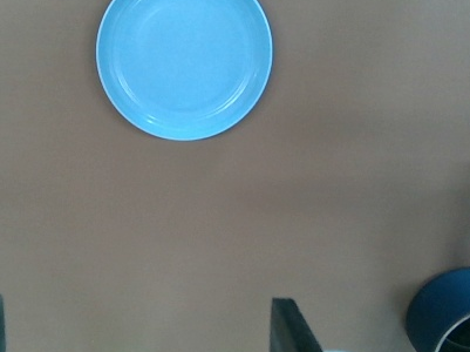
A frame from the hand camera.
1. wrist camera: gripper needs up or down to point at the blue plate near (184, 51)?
In the picture, up.
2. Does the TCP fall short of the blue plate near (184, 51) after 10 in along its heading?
yes
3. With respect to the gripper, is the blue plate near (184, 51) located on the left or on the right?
right
